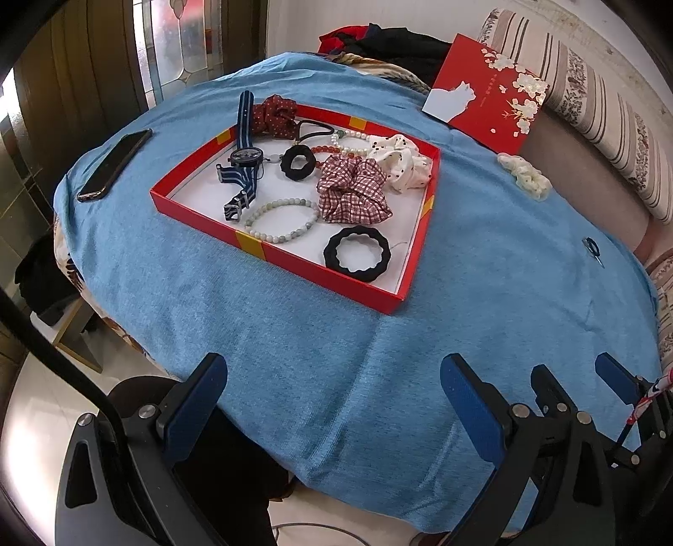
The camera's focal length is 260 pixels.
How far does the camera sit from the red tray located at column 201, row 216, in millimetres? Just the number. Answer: 198
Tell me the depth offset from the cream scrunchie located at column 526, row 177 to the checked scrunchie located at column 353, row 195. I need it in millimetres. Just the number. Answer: -130
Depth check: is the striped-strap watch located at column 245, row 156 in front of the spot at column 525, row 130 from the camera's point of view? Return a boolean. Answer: True
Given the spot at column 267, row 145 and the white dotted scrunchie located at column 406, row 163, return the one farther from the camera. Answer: spot at column 267, row 145
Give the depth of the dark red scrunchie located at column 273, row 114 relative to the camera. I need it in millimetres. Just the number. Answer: 283
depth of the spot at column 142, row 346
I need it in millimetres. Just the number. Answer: 182
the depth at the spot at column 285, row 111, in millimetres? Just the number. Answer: 296
